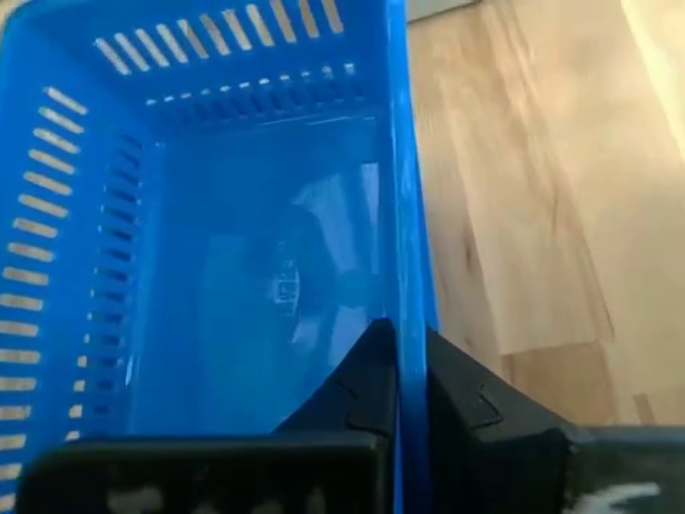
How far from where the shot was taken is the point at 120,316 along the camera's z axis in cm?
18.3

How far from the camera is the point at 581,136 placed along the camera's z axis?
0.204 metres

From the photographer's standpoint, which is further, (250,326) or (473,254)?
(473,254)

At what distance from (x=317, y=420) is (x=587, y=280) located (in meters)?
0.162

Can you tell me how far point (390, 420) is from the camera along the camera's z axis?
0.062 meters

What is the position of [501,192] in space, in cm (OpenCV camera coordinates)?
(7.1, -2.9, 20.4)

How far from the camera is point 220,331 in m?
0.179

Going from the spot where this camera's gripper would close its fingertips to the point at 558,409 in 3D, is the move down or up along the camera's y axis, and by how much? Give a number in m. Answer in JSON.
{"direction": "down", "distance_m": 0.039}

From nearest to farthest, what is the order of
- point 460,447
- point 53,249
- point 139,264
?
point 460,447
point 53,249
point 139,264

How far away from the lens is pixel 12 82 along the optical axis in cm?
15.7

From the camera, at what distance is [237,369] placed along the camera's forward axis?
0.564 feet

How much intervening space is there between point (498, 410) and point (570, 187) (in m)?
0.164

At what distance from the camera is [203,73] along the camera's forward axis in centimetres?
18.3

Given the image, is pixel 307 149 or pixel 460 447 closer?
pixel 460 447

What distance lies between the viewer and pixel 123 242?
190 mm

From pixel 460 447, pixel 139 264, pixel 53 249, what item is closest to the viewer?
pixel 460 447

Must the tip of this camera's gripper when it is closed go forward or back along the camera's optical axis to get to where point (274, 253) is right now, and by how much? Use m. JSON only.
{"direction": "forward", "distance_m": 0.075}

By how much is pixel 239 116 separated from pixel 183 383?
0.112 m

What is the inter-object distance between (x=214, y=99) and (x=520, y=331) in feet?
0.516

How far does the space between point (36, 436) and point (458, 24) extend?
0.826 feet

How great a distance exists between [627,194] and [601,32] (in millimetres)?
85

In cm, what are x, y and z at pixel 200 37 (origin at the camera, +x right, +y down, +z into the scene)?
(-5.2, -8.0, 16.9)

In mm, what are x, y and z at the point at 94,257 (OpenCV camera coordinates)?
(-95, 0, 178)

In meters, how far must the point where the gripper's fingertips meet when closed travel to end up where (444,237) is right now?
0.103

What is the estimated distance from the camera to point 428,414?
7.8cm

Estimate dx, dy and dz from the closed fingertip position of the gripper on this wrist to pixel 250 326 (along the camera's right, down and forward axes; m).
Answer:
(-0.048, 0.007, 0.068)

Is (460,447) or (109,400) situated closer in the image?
(460,447)
